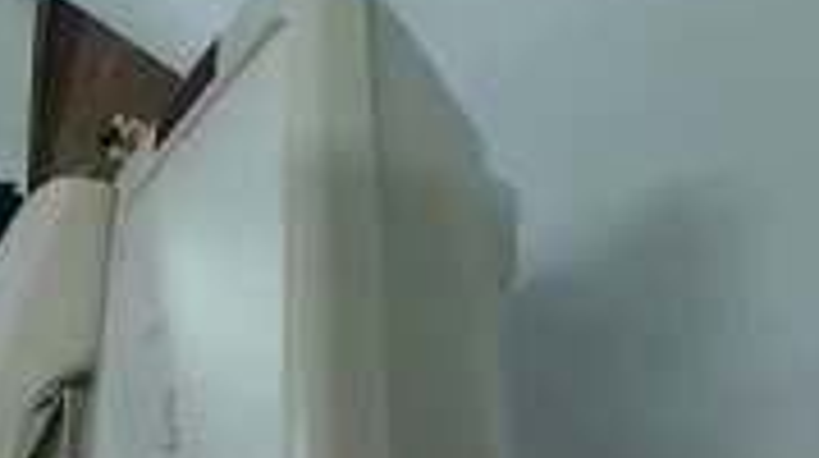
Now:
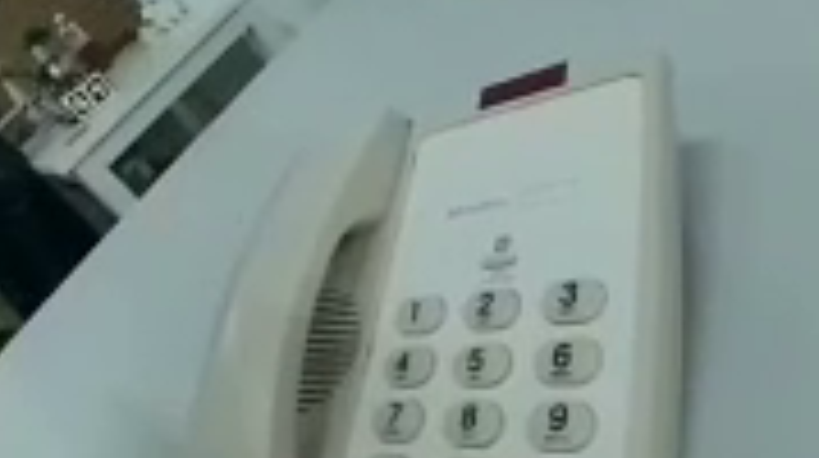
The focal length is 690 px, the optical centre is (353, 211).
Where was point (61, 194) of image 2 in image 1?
hidden
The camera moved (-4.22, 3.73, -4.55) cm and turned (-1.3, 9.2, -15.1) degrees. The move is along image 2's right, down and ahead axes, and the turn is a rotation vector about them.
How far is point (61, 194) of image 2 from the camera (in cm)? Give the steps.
Same point in image 1: hidden, so can't triangulate
Estimated depth ~ 158.2 cm
